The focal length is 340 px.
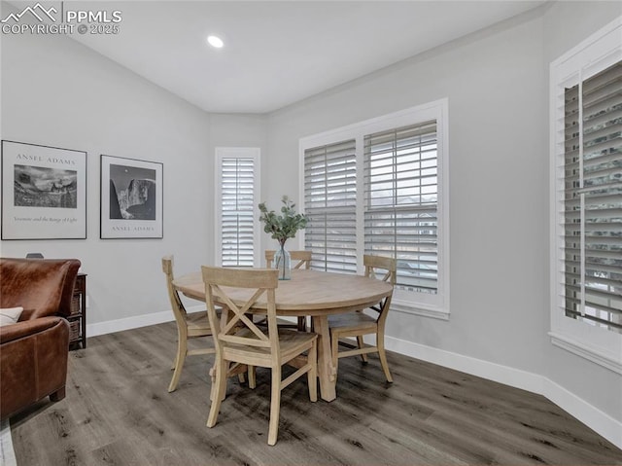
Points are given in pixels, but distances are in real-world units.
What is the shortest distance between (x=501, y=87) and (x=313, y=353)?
2.46m

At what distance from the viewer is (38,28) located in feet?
11.2

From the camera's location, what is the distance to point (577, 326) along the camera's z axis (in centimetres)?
211

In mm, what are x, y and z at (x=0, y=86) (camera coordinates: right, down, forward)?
(-2916, -1378, 3189)

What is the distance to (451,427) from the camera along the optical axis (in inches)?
79.8

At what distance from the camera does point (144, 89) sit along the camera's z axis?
4.19 meters

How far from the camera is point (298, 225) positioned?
9.05 feet

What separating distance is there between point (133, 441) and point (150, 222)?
2882 mm

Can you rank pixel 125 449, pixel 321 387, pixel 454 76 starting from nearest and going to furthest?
pixel 125 449, pixel 321 387, pixel 454 76

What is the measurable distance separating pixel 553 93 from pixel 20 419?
4070mm

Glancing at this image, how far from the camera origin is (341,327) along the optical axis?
2508 millimetres

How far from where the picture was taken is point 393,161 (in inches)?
131

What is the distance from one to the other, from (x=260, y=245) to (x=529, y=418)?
3.51 m

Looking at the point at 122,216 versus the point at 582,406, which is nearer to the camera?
the point at 582,406

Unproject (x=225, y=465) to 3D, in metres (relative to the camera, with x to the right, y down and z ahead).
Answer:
(-0.43, 1.16, 1.70)

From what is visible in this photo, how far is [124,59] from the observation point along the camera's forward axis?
12.7 ft

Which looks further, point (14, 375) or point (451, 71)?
point (451, 71)

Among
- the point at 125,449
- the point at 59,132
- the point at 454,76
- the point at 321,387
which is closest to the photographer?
the point at 125,449

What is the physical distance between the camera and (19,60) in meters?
3.29

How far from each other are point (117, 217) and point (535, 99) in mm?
4258

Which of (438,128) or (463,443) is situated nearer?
(463,443)

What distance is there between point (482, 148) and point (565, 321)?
1.39 m

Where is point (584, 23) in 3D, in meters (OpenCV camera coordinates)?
(1.67, -1.27, 2.07)
